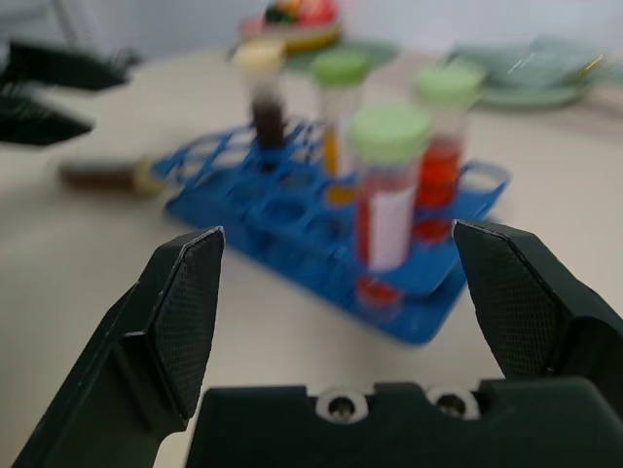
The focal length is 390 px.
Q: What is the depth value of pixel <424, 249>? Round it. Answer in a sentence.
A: It's roughly 20 cm from the lens.
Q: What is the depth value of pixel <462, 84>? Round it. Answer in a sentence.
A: It's roughly 19 cm from the lens.
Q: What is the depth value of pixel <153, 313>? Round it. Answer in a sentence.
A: It's roughly 6 cm from the lens.
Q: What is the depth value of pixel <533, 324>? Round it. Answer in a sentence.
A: It's roughly 7 cm from the lens.
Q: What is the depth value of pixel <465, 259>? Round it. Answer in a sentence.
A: It's roughly 10 cm from the lens.
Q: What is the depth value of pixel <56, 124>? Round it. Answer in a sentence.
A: It's roughly 25 cm from the lens.
